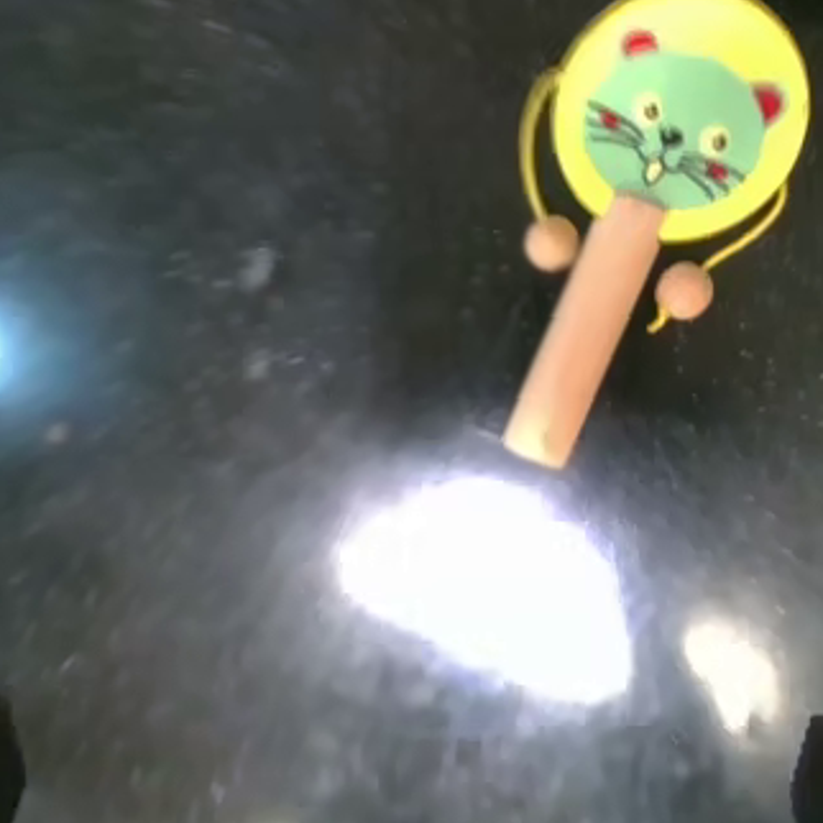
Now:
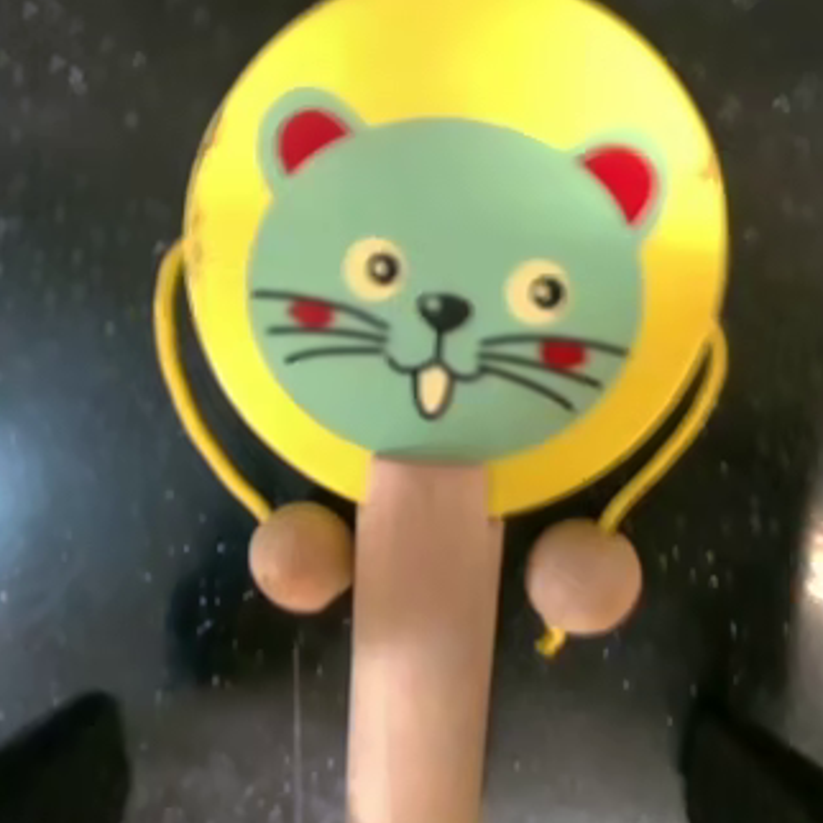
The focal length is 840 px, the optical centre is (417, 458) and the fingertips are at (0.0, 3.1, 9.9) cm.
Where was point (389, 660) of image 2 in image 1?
[589, 286]
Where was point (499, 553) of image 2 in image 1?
[654, 258]
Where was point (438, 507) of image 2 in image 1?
[638, 222]
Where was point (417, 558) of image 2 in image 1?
[620, 242]
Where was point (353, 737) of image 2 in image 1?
[555, 319]
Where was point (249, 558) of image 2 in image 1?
[523, 240]
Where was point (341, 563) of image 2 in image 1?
[572, 249]
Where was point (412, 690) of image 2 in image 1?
[595, 304]
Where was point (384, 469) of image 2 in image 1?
[620, 198]
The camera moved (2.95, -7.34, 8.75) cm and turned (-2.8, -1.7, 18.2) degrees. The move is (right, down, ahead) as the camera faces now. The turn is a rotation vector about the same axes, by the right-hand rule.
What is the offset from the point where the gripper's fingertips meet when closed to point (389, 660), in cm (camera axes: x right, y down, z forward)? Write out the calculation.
In image 1: (589, 286)
Lens distortion: small
Without the rotation = (589, 286) rotated by (2.8, 1.7, -18.2) degrees = (547, 192)
Parallax in y = 192 − 660 = -468 px
Pixels from centre = 192 − 458 = -266 px
Depth = (focal length × move down − pixels from centre × move ahead) / parallax = (840 × (-7.34) − (-266) × 8.75) / (-468) = (-6165.6 − (-2327.5)) / (-468) = -3838.1 / (-468) = 8.2 cm
Right of the camera = (x − centre x) × depth / focal length = (389 − 417) × 8.2 / 840 = -0.3 cm
Down from the camera = (y − centre y) × depth / focal length = (660 − 458) × 8.2 / 840 = 2.0 cm
Offset = (right, down, depth) − fingertips = (-0.3, 2.0, 8.2) − (0.0, 3.1, 9.9) = (-0.3, -1.1, -1.7) cm
Between the fingers? maybe
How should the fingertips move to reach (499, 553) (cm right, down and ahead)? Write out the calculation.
In image 1: (654, 258)
Lens distortion: small
Without the rotation = (654, 258) rotated by (2.8, 1.7, -18.2) degrees = (602, 143)
Parallax in y = 143 − 553 = -410 px
Pixels from centre = 143 − 458 = -315 px
Depth = (focal length × move down − pixels from centre × move ahead) / parallax = (840 × (-7.34) − (-315) × 8.75) / (-410) = (-6165.6 − (-2756.25)) / (-410) = -3409.35 / (-410) = 8.3 cm
Right of the camera = (x − centre x) × depth / focal length = (499 − 417) × 8.3 / 840 = 0.8 cm
Down from the camera = (y − centre y) × depth / focal length = (553 − 458) × 8.3 / 840 = 0.9 cm
Offset = (right, down, depth) − fingertips = (0.8, 0.9, 8.3) − (0.0, 3.1, 9.9) = (0.8, -2.2, -1.6) cm
Between the fingers? no
